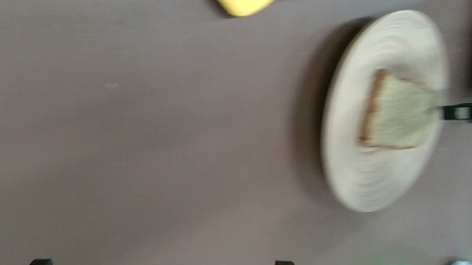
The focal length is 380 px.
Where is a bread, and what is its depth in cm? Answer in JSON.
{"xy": [396, 109], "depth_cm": 61.2}
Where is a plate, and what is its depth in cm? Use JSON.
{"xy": [358, 166], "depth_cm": 59.3}
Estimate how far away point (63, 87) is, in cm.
33.8
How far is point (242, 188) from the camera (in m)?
0.483
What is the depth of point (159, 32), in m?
0.377
